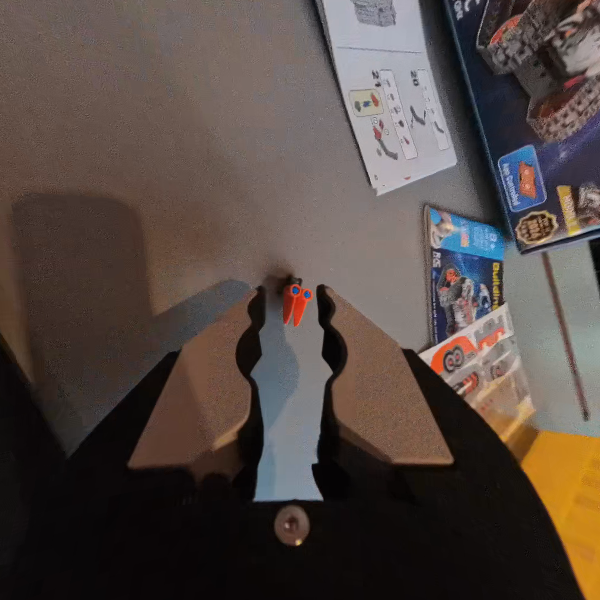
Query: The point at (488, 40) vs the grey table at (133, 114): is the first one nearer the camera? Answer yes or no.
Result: no
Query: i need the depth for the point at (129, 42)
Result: 15.1cm
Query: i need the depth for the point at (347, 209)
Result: 21.9cm
